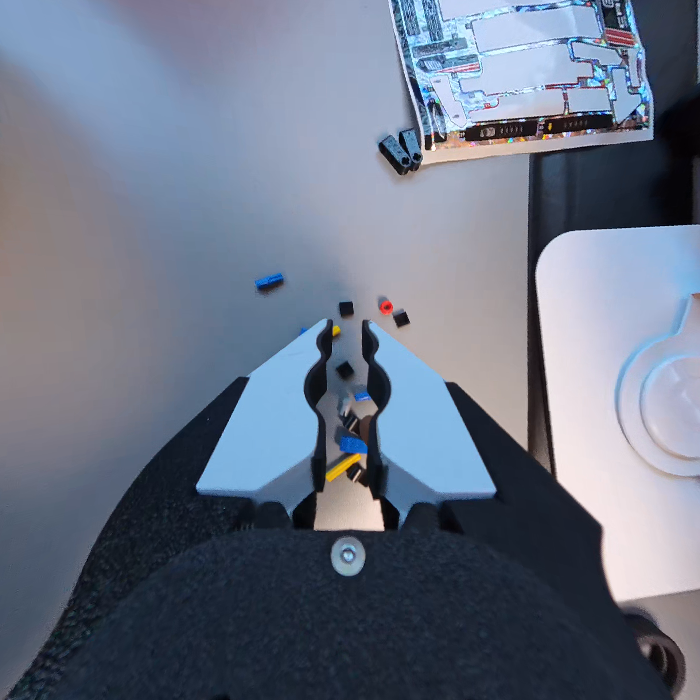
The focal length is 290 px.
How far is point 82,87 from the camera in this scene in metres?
0.17

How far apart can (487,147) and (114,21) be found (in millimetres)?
233

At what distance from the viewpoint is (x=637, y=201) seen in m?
0.19

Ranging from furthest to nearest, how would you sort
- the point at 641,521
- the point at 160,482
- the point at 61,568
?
the point at 641,521 > the point at 61,568 > the point at 160,482

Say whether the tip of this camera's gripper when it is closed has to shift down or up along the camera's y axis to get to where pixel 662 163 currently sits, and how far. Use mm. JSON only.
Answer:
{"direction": "up", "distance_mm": 109}

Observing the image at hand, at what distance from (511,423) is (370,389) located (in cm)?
12.0

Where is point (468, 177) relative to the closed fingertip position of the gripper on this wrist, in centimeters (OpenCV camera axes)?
(7.5, -9.4, 3.2)

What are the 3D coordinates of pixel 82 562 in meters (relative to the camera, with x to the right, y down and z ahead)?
(-0.146, 0.116, 0.160)

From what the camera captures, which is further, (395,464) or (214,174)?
(214,174)

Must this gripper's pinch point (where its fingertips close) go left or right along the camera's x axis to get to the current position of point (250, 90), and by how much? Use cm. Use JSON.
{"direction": "left", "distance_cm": 6.0}

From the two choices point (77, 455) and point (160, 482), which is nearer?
point (160, 482)

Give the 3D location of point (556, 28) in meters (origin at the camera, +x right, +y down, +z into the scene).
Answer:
(0.130, -0.203, 0.185)

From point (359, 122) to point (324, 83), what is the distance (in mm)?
32

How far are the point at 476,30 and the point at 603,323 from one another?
0.654ft

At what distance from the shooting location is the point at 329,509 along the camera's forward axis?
6.76 inches

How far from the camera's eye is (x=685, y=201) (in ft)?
0.64

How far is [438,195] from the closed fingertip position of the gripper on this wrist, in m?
0.10

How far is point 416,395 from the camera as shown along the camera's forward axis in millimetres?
89

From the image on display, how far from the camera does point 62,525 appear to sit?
0.16 metres

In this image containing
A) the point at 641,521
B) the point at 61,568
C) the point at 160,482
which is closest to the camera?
the point at 160,482

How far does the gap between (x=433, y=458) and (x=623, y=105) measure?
0.881ft

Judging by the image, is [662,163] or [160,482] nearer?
[160,482]

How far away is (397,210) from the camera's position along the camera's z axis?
181mm

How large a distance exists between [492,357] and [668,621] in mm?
199

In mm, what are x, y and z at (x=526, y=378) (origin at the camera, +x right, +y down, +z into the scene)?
(110, 18, 183)

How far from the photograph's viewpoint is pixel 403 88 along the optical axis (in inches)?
7.25

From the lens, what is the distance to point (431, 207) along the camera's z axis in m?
0.18
